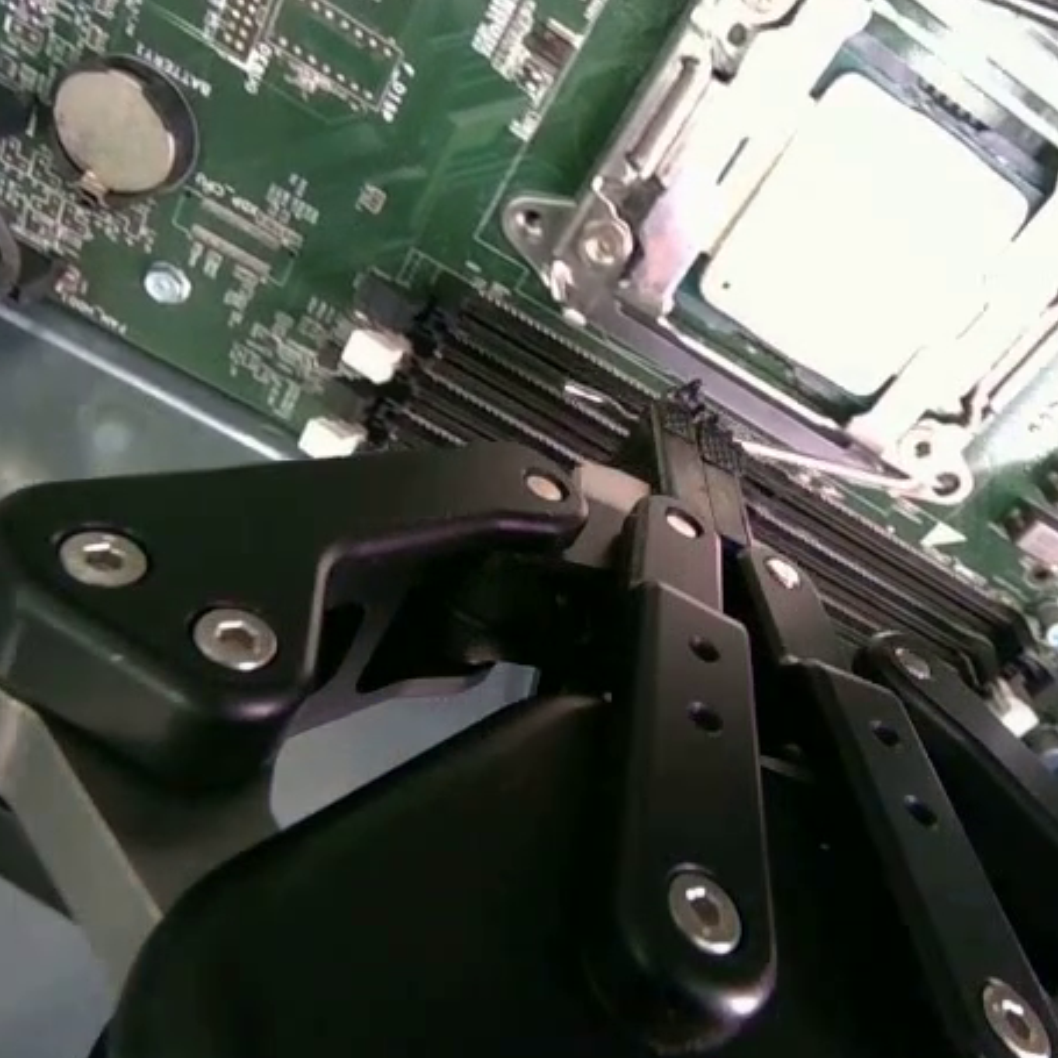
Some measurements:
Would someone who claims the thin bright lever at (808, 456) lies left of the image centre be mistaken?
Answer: yes
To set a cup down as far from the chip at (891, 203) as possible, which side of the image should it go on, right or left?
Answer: left
